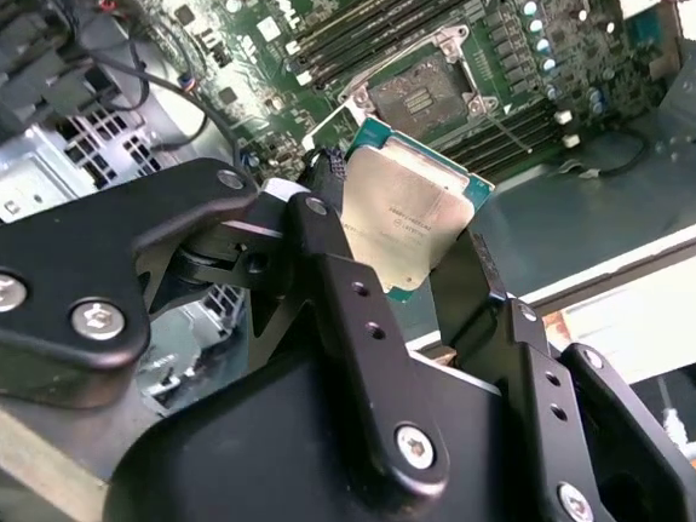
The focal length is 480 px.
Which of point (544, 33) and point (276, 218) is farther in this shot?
point (544, 33)

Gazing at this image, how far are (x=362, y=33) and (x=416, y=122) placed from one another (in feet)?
0.246

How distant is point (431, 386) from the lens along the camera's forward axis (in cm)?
8.8

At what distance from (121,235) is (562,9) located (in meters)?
0.340

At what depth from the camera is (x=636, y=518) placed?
9.0 centimetres

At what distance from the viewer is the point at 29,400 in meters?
0.063

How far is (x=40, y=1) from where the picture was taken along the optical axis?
0.903 feet

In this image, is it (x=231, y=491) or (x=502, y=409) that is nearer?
(x=231, y=491)

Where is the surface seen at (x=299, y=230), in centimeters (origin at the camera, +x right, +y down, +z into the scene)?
(-1.0, -0.7, 10.4)

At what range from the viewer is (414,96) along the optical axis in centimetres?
34.8

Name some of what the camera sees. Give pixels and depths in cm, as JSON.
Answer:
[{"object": "black socket", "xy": [416, 89], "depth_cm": 34.5}, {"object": "cpu", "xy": [407, 223], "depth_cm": 15.2}]

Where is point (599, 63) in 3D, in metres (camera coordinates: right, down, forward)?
(0.180, -0.141, 0.332)

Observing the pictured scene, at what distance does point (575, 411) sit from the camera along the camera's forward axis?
0.091 meters

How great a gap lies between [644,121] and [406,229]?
287mm

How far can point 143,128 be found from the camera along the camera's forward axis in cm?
38.4

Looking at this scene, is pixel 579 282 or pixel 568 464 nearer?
pixel 568 464

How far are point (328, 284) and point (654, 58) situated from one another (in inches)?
13.56

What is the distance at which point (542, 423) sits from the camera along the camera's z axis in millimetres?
82
